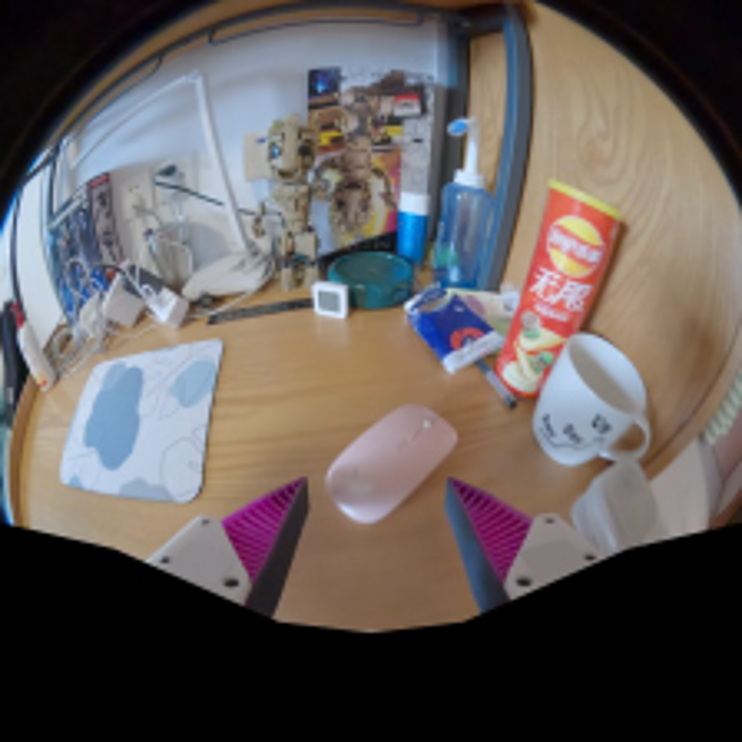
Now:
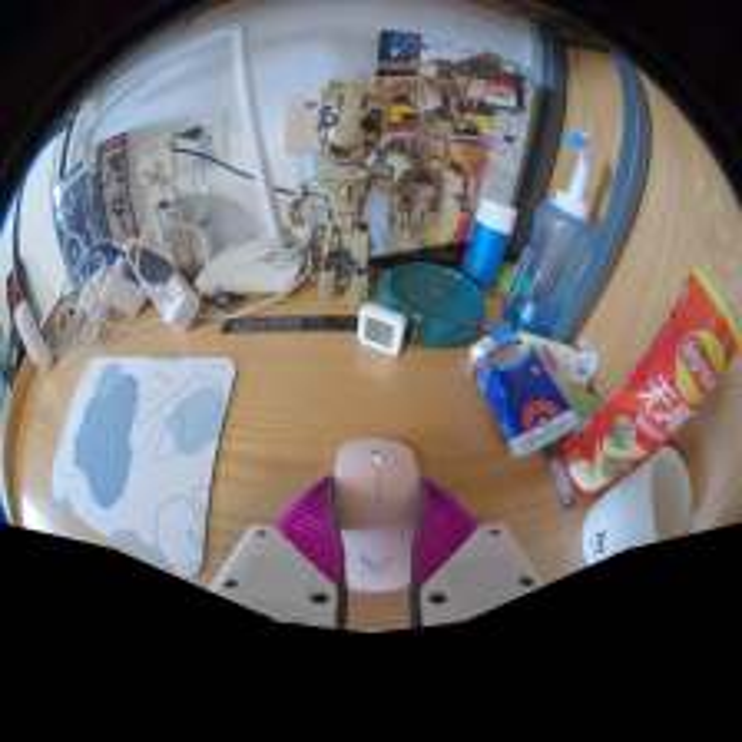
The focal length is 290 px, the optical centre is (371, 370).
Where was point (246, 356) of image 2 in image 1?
[230, 336]
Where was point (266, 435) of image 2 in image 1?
[250, 382]
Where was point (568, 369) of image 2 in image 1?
[495, 309]
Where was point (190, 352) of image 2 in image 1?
[184, 341]
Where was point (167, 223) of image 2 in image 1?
[154, 245]
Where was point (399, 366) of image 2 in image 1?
[349, 326]
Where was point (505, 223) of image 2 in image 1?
[421, 207]
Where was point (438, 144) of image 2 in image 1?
[361, 156]
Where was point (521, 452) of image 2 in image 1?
[454, 367]
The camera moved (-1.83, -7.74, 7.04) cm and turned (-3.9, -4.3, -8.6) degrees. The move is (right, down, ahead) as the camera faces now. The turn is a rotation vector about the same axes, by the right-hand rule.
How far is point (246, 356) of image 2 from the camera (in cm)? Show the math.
Match in image 1: (230, 336)
Lens distortion: too large to triangulate
Estimated depth ≈ 27.6 cm
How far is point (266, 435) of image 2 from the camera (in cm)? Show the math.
Match in image 1: (250, 382)
Lens distortion: too large to triangulate
Estimated depth ≈ 22.2 cm
